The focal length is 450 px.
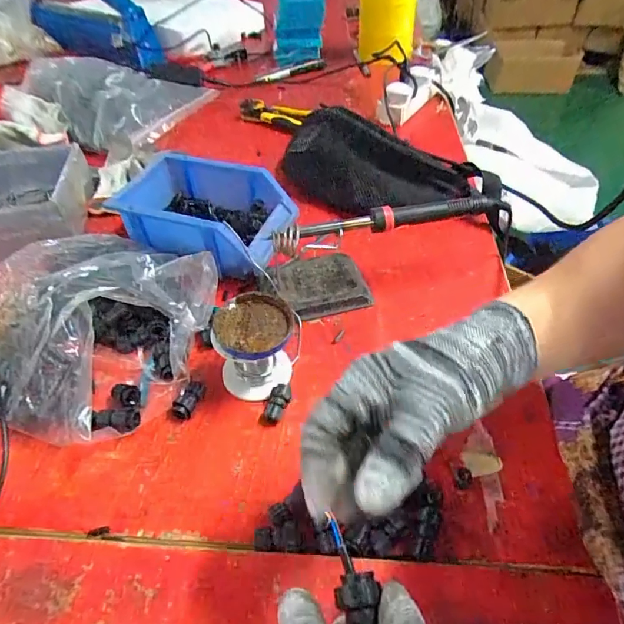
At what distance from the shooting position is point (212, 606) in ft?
0.953

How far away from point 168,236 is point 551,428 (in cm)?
41.6

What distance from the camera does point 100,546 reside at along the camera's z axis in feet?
1.036

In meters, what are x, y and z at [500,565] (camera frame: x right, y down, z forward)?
(0.132, 0.178, 0.312)

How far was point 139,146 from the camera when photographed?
28.34 inches

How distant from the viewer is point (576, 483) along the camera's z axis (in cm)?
32.2

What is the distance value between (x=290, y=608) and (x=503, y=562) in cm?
21.2

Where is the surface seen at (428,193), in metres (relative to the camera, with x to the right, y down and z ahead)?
(0.156, -0.158, 0.594)

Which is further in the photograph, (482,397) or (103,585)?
(103,585)

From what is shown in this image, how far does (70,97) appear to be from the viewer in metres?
0.734

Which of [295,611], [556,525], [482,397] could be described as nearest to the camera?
[295,611]

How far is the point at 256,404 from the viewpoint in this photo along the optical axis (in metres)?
0.403

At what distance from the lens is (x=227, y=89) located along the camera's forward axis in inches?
34.20

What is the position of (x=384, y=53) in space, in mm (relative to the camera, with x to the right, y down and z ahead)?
(132, -470, 809)

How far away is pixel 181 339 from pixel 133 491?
0.432 feet

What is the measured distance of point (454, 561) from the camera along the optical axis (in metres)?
0.313

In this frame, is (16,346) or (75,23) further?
(75,23)

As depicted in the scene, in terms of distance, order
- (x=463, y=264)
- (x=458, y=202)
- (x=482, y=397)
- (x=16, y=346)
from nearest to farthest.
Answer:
(x=482, y=397) → (x=16, y=346) → (x=458, y=202) → (x=463, y=264)

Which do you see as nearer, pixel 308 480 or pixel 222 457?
pixel 308 480

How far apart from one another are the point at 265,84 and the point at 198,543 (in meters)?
0.836

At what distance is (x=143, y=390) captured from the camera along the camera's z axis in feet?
1.312

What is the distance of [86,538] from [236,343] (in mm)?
178

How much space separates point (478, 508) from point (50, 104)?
0.830 meters
